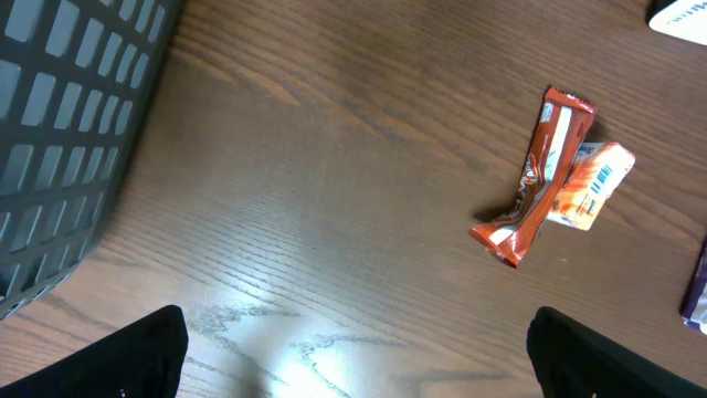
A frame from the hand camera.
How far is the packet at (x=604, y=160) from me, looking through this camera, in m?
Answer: 0.296 m.
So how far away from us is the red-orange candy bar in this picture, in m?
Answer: 0.313 m.
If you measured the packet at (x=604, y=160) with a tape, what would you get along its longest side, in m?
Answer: 0.076 m.
